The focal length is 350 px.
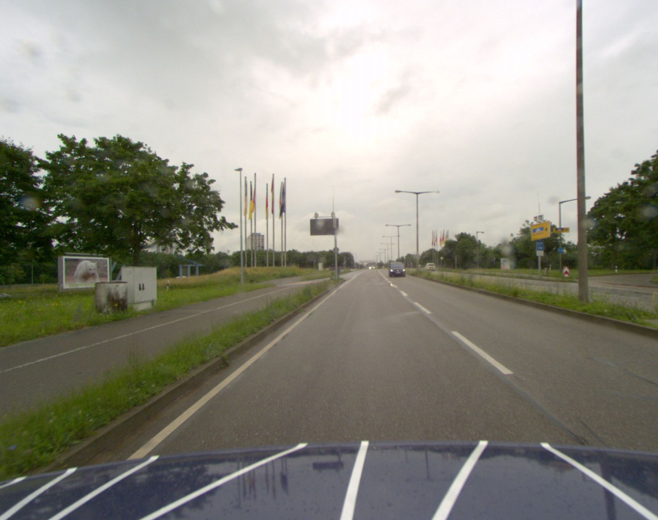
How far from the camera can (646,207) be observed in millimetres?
28953

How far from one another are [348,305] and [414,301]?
9.42ft

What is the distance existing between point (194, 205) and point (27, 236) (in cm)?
1208

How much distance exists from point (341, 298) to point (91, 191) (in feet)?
63.8

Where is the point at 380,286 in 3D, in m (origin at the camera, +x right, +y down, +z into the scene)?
(3.84, 1.89, 24.62)

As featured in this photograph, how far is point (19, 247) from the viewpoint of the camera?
93.5ft

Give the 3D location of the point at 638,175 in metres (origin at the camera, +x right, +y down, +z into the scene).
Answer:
(27.70, -7.49, 28.50)

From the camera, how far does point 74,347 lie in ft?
24.1

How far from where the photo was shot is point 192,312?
12.2 meters

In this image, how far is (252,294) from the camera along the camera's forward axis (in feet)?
62.1

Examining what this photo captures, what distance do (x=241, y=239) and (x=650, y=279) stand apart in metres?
41.5

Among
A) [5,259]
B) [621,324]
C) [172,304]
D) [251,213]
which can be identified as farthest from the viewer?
[251,213]

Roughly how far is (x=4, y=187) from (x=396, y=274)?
34.7m

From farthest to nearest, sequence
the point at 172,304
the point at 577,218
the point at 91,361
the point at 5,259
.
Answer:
the point at 5,259, the point at 172,304, the point at 577,218, the point at 91,361

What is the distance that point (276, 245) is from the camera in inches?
2821

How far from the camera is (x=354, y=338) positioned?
7.81 meters

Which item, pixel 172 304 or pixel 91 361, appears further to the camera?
pixel 172 304

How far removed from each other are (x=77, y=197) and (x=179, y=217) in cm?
614

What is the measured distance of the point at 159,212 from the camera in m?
28.7

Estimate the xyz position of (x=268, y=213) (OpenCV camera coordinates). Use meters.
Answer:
(-12.70, -10.12, 79.16)

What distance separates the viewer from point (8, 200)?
92.8 ft

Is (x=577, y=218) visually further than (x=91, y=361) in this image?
Yes

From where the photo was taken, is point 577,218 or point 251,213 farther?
point 251,213
